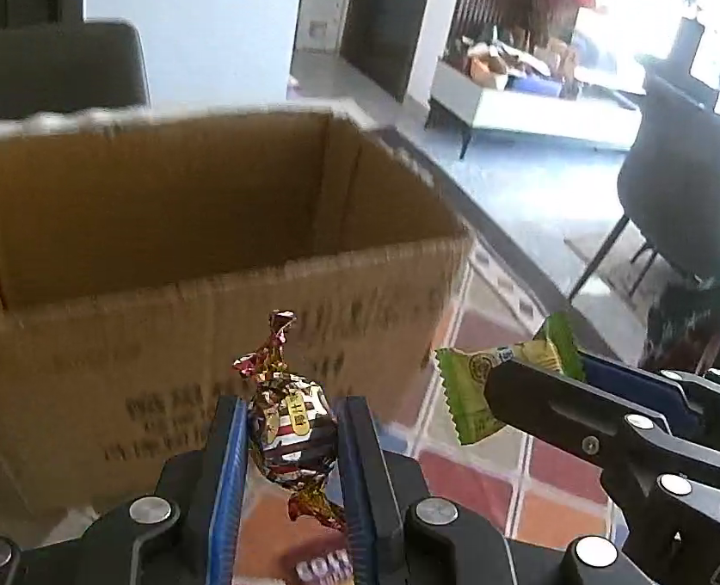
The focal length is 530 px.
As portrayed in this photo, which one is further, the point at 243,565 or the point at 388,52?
the point at 388,52

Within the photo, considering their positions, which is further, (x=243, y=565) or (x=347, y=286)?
(x=243, y=565)

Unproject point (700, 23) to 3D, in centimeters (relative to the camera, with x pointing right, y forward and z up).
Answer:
(234.9, 265.5, 173.0)

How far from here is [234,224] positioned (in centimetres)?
34.0

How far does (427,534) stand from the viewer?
7.7 cm

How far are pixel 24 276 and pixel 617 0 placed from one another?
333.6 centimetres

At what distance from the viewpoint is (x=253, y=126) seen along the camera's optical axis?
11.82 inches

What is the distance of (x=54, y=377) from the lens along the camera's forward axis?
6.57 inches

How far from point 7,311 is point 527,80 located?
8.042ft

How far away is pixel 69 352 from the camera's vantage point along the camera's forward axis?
16.3 cm

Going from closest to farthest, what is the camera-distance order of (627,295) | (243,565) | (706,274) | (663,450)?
(663,450), (243,565), (706,274), (627,295)

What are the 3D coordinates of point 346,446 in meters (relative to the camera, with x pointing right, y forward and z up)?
(-0.002, 0.104, -0.031)

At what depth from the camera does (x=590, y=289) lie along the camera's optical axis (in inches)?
75.42

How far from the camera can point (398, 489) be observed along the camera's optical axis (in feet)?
0.300

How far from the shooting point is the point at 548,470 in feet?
1.096

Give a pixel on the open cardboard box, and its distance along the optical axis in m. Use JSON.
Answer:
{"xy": [204, 244], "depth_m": 0.339}

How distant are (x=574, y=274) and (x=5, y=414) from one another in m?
2.024

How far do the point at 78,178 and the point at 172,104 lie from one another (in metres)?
1.251

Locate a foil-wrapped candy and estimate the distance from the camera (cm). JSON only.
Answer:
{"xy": [290, 434], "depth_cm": 11.8}
